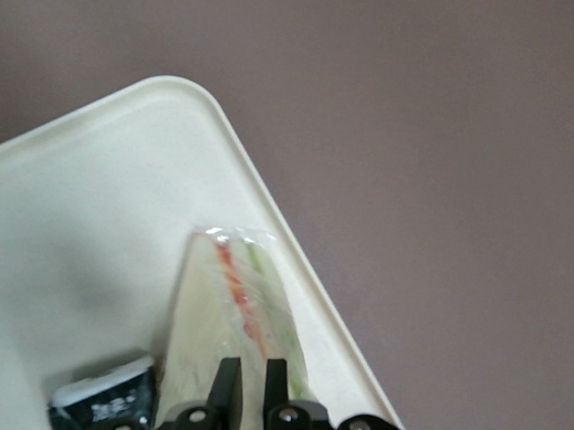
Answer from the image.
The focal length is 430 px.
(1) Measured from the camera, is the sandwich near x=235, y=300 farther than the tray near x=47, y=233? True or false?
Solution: false
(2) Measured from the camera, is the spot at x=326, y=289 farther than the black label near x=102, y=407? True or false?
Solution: true
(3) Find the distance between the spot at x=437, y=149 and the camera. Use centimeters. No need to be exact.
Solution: Close to 32 centimeters.
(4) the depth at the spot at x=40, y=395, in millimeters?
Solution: Somewhere near 236 millimeters.
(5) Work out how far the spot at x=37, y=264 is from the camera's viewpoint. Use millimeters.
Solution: Around 243 millimeters.
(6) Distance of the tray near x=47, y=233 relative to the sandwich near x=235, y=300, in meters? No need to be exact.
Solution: Around 0.13 meters.
